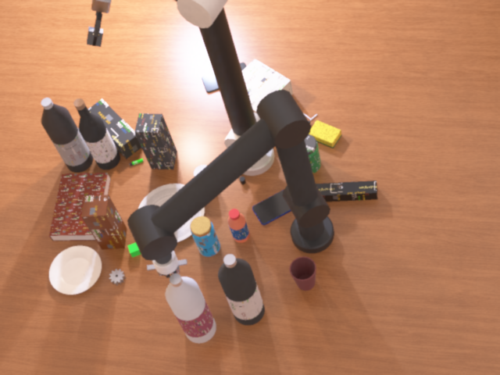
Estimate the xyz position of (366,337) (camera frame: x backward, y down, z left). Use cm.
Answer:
(-242.2, 39.9, -31.0)

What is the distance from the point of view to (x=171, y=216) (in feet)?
7.191

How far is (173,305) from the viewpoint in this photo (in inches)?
90.48

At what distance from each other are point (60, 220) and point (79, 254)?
0.124 metres

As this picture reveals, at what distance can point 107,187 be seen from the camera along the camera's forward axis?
279.3 centimetres

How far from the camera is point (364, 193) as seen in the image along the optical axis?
2.611 meters

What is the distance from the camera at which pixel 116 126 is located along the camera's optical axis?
111.84 inches

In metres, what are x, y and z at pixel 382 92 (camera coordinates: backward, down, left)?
(-2.834, -0.295, -0.412)

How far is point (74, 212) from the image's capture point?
2.737 metres

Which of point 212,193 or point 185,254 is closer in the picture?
point 212,193

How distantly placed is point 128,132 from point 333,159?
0.638 m

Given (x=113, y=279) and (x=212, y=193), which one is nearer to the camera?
(x=212, y=193)

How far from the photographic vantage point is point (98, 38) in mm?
2623

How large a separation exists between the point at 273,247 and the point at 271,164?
0.278 metres

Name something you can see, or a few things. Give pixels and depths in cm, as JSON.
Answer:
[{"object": "cup", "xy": [303, 273], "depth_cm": 253.6}]

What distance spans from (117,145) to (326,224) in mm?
709

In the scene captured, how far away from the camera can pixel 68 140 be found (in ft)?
8.904

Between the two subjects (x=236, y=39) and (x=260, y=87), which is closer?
(x=260, y=87)
